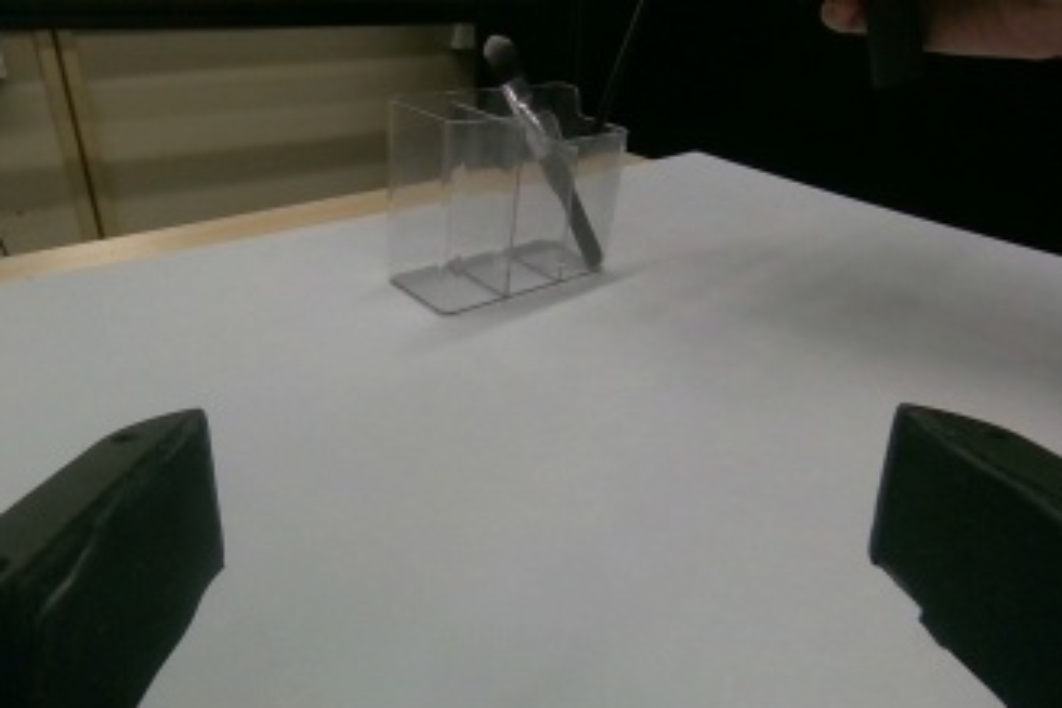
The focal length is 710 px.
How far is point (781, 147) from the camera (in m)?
1.100
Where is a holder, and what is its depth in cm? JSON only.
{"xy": [485, 219], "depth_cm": 35.9}
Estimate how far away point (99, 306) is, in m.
0.358
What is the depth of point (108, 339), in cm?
33.1
